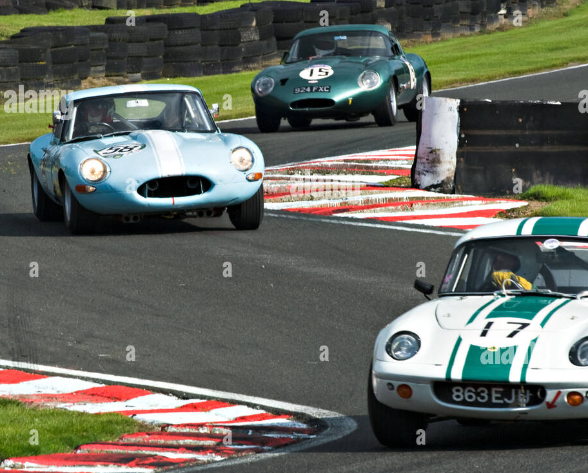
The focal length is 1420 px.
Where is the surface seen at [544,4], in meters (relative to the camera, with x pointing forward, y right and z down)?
(31.91, 5.67, -5.26)

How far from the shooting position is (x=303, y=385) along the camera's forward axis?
8.53 meters

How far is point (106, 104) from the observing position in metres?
13.5

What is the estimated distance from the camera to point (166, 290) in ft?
35.7

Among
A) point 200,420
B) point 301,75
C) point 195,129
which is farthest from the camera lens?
point 301,75

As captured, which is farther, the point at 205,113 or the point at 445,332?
the point at 205,113

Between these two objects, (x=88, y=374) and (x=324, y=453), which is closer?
(x=324, y=453)

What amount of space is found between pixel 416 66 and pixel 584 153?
482 cm

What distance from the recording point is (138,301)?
416 inches

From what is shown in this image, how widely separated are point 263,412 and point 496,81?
17167mm

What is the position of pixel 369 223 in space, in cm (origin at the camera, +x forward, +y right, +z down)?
(1390, 74, -12)

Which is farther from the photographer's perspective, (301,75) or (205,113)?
(301,75)

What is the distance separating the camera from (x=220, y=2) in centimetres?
3018

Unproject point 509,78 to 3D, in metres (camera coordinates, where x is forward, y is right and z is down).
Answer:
(24.53, 3.74, -2.74)

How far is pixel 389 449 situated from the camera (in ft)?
23.1

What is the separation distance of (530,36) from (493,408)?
23062mm

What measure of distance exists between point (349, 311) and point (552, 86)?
13646mm

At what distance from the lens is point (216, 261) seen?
11.8 metres

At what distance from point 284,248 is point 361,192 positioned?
3104 millimetres

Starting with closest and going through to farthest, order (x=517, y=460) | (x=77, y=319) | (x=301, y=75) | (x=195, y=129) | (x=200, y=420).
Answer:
1. (x=517, y=460)
2. (x=200, y=420)
3. (x=77, y=319)
4. (x=195, y=129)
5. (x=301, y=75)

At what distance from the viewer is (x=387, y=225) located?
545 inches

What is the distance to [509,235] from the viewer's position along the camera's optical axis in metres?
7.79

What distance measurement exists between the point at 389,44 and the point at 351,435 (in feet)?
41.1
